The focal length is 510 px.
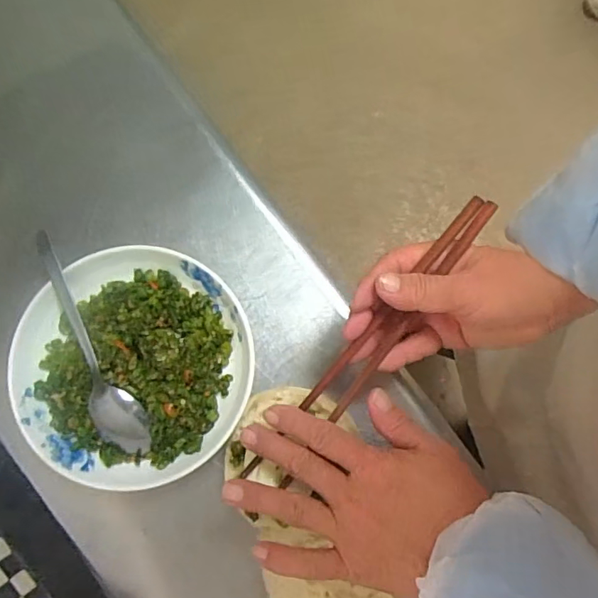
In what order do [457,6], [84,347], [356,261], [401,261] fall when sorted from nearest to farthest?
[401,261] → [84,347] → [356,261] → [457,6]

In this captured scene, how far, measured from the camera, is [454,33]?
1315 mm

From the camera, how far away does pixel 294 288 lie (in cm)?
42.1

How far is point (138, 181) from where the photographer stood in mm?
444

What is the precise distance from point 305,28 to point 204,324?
121.6cm

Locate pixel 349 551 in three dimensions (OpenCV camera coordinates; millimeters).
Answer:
(29, 146, 293)

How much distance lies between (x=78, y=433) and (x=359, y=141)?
1098 mm

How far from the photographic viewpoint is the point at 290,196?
1.263m

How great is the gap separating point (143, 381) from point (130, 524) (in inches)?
4.53

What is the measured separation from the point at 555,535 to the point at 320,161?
1140 mm

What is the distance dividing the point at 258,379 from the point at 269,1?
1.299 metres

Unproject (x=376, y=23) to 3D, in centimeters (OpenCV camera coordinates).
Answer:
(20.4, -72.9, 134.0)

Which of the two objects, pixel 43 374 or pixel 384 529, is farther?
pixel 43 374

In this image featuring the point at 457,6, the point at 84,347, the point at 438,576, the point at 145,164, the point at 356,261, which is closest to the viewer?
the point at 438,576

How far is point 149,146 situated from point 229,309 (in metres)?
0.170

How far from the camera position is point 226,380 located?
392 mm

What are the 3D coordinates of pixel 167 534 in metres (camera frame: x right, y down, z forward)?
(-0.101, 0.180, 0.387)

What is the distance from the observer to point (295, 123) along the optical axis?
1292mm

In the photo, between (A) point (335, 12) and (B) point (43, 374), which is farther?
(A) point (335, 12)

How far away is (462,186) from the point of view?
1250 mm

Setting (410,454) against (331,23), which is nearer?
(410,454)

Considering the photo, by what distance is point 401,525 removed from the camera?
0.280m

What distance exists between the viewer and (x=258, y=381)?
1.329 ft
